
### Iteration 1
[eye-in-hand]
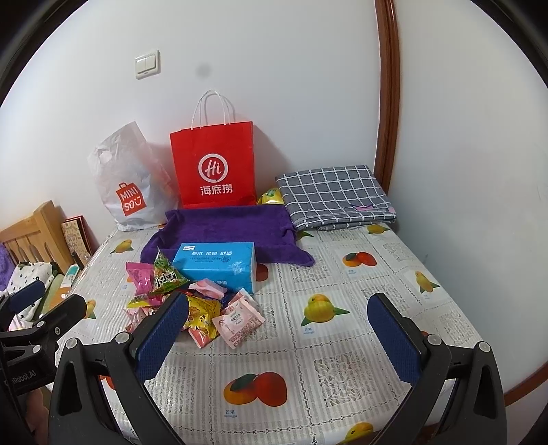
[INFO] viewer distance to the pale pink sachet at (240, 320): 295 millimetres.
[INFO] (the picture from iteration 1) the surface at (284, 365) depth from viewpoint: 255 millimetres.
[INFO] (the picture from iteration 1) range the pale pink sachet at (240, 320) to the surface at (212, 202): 404 millimetres.

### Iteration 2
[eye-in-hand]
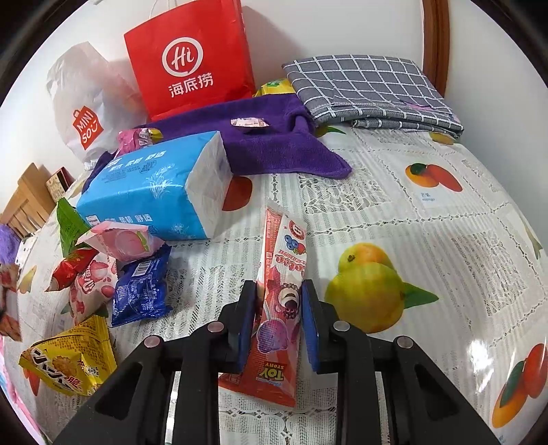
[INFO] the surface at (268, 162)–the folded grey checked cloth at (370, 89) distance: 291 millimetres.
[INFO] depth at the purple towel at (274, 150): 197 millimetres.
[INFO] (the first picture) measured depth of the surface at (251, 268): 358 millimetres.
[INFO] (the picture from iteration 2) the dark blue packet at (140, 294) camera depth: 111 millimetres.
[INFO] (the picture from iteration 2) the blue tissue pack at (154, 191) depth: 130 millimetres.
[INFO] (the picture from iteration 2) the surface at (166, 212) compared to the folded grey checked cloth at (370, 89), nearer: The surface at (166, 212).
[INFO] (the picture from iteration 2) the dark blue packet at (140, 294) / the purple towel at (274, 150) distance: 170 millimetres.
